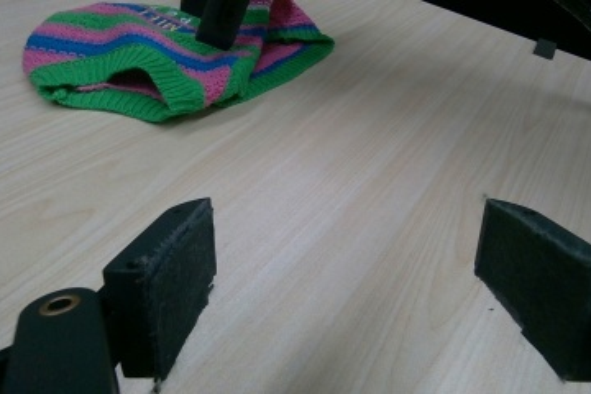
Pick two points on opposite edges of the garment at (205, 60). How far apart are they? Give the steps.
Physical size ~ 22.2 cm
Opposite edges: (23, 64), (324, 58)
Size in the image = sqrt((324 - 23)**2 + (64 - 58)**2) = 301 px
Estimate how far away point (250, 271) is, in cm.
17.0
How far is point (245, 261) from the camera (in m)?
0.173
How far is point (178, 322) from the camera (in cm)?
7.4
